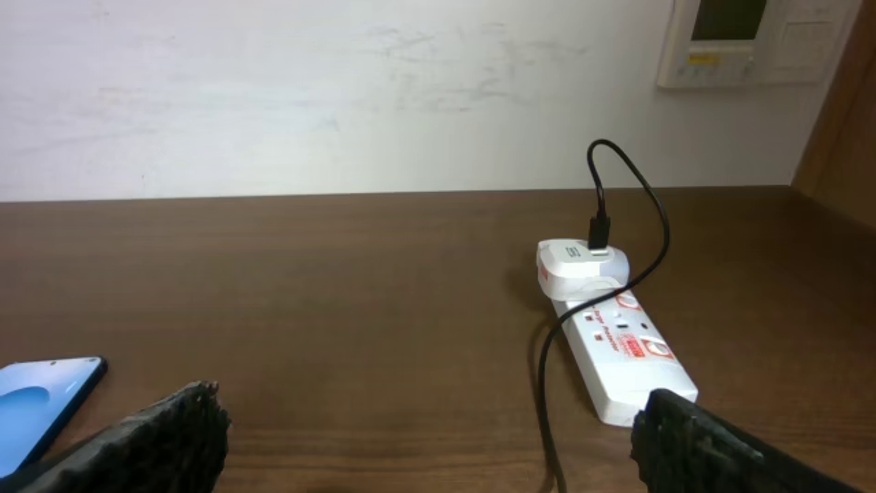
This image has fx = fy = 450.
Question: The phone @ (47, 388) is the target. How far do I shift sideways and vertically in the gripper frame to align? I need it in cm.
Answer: 27 centimeters to the left / 15 centimeters down

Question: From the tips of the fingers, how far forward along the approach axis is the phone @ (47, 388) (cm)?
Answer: 16 centimeters

